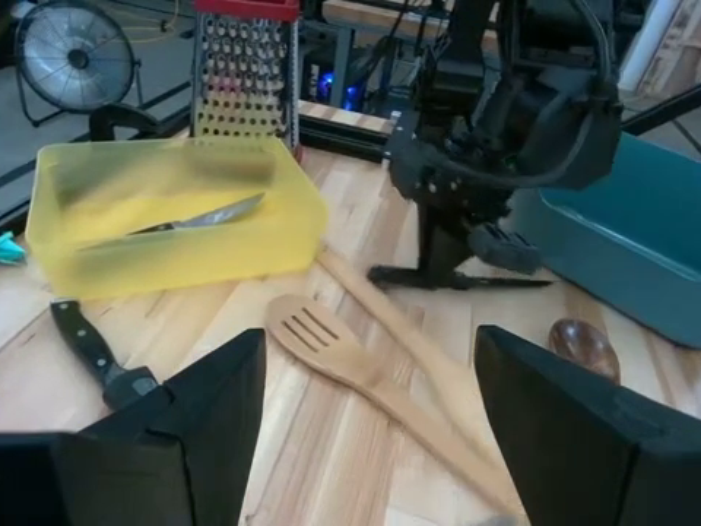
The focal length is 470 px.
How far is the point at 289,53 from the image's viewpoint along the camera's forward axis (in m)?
0.549

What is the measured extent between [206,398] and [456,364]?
36.4 cm

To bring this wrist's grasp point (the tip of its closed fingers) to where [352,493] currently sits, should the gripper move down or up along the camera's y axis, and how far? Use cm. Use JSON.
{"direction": "down", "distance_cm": 13.0}

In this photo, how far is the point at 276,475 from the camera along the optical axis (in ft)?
1.011

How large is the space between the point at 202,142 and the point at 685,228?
58.0cm

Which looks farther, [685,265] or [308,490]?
[685,265]

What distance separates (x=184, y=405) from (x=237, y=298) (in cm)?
37.7

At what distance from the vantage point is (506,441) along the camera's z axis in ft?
0.306

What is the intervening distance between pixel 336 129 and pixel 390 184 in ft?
0.530

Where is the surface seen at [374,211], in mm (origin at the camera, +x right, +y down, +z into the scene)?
(30, -65, 600)

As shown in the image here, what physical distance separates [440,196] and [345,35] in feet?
5.889

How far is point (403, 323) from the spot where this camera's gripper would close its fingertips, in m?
0.335

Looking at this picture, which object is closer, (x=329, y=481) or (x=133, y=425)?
(x=133, y=425)

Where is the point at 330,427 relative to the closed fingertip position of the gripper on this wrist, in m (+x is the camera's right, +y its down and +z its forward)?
(-0.021, 0.099, 0.233)

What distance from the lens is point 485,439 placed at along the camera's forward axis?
352 millimetres

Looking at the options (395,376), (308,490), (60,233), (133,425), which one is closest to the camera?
(133,425)

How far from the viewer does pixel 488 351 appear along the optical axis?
0.101m

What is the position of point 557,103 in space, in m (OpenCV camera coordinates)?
(0.152, -0.118, 0.354)

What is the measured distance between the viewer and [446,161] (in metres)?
0.391

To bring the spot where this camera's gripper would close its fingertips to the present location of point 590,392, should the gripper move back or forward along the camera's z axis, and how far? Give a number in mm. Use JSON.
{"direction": "back", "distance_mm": 35}

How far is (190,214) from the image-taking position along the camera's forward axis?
532 mm

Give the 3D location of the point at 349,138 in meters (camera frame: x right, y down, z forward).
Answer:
(-0.002, -0.195, 0.741)

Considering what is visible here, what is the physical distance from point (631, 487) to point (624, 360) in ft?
1.474

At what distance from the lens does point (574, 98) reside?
0.350 m

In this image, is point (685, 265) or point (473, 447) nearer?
point (473, 447)

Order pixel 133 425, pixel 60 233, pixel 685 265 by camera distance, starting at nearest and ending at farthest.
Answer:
pixel 133 425 < pixel 60 233 < pixel 685 265

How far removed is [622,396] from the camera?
73 mm
